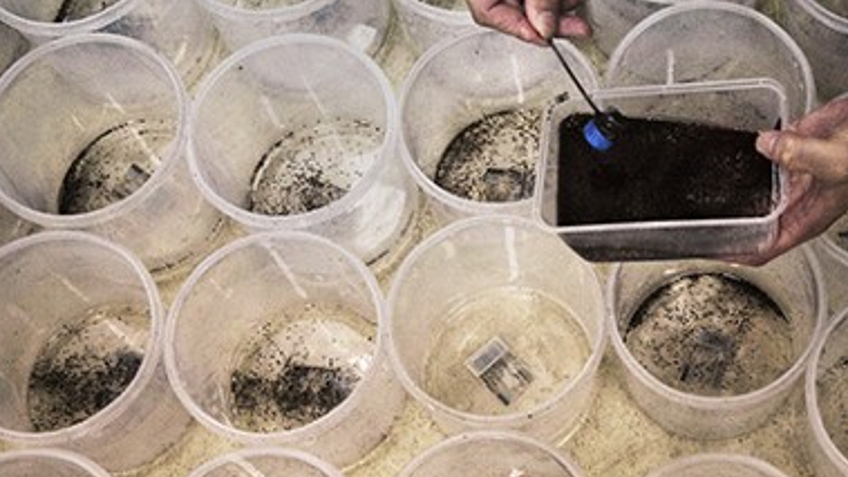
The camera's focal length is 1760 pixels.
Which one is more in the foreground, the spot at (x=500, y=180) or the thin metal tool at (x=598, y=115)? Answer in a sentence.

I'd say the thin metal tool at (x=598, y=115).

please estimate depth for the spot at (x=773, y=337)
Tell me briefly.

1.44 meters, roughly.

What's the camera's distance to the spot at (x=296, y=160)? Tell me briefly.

1.51 meters, roughly.

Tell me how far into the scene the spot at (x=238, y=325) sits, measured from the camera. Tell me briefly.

Depth: 1.42 meters.

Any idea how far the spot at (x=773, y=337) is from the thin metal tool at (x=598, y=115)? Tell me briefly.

Estimated: 0.30 meters.

